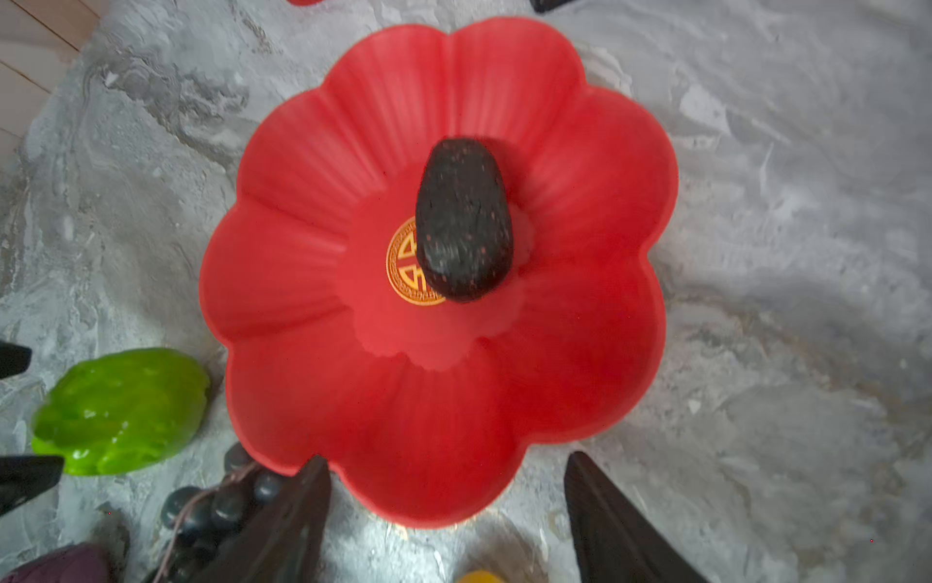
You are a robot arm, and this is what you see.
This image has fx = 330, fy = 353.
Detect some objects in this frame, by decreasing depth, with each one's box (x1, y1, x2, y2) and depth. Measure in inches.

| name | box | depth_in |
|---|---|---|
| green bell pepper | [33, 348, 210, 476] | 7.2 |
| red flower-shaped bowl | [200, 18, 678, 527] | 6.9 |
| black stone | [416, 138, 514, 302] | 6.1 |

